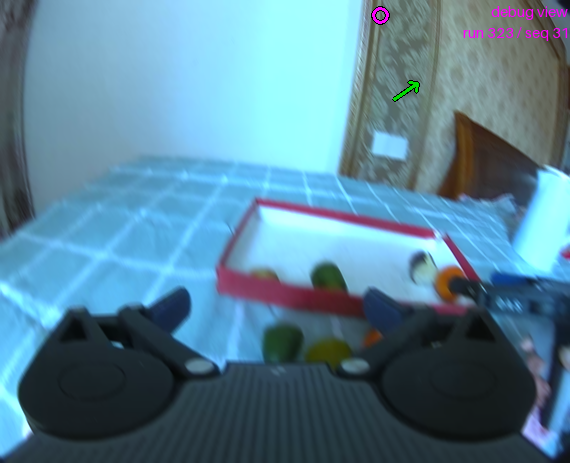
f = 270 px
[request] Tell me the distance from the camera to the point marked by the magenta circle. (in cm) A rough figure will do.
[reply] About 69 cm
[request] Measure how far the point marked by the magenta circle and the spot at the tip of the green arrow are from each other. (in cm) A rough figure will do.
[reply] About 32 cm
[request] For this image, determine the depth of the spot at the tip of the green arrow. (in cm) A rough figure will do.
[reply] About 85 cm
